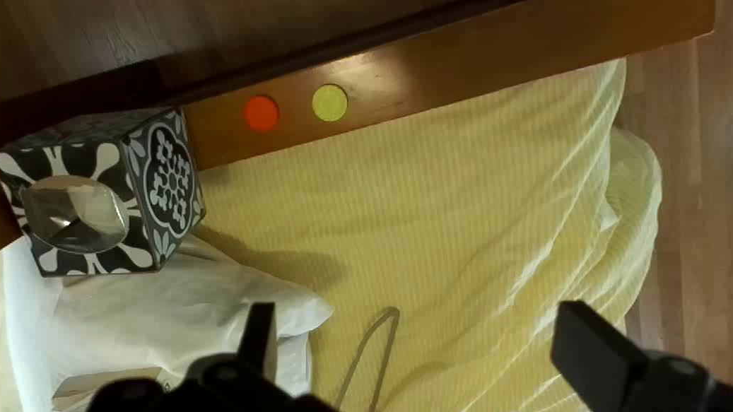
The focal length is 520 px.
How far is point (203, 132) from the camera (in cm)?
54.1
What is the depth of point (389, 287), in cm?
67.0
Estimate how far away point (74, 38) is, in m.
0.74
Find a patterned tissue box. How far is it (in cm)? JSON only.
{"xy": [92, 213], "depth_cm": 46.7}
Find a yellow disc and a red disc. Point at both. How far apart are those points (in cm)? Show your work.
Yellow disc: pixel (329, 102), depth: about 50.6 cm
Red disc: pixel (261, 112), depth: about 52.0 cm
Difference in the image plane: about 6.9 cm
Depth difference = 52.0 - 50.6 = 1.4 cm
Distance = sqrt(difference in the image plane^2 + depth difference^2) = sqrt(6.9^2 + 1.4^2) = 7.0 cm
